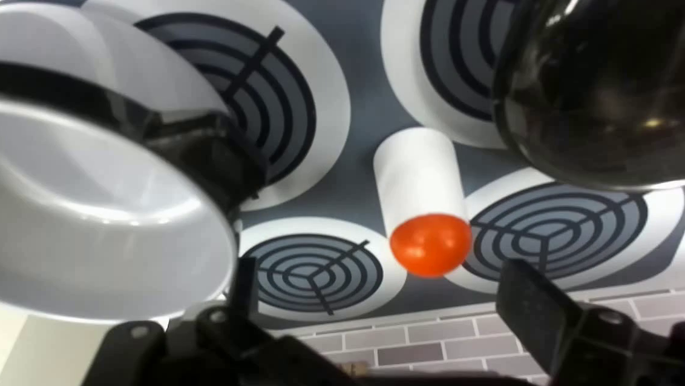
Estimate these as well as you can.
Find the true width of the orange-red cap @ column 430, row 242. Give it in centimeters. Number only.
2.9

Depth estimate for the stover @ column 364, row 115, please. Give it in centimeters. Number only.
18.1

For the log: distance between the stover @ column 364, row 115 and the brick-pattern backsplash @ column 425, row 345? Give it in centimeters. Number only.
18.1

